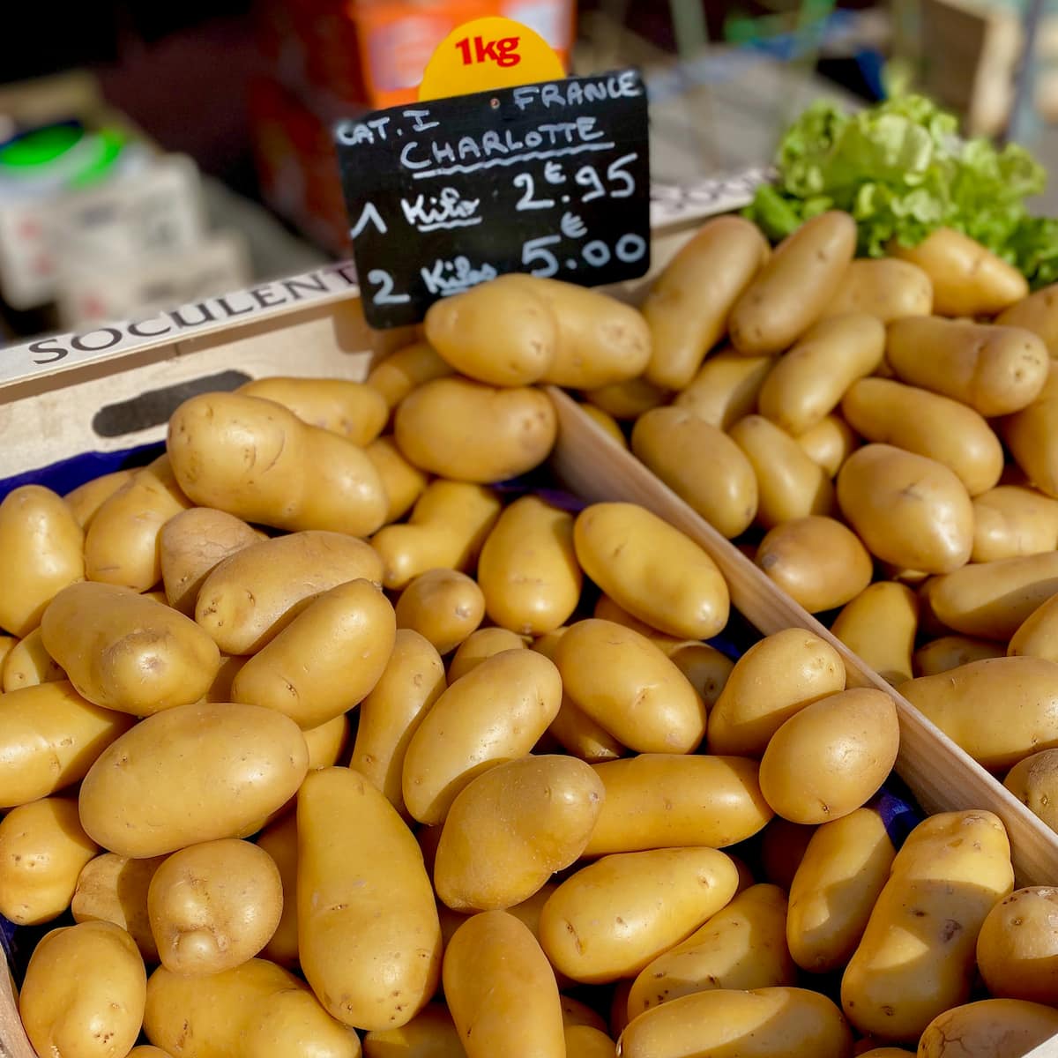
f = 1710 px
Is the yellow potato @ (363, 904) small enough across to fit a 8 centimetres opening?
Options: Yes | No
Yes
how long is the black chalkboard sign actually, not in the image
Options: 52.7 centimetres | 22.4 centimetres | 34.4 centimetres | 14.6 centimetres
14.6 centimetres
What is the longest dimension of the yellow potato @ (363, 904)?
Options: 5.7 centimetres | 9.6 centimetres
9.6 centimetres
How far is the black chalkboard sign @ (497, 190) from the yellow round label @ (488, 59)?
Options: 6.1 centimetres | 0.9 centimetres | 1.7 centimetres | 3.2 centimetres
6.1 centimetres
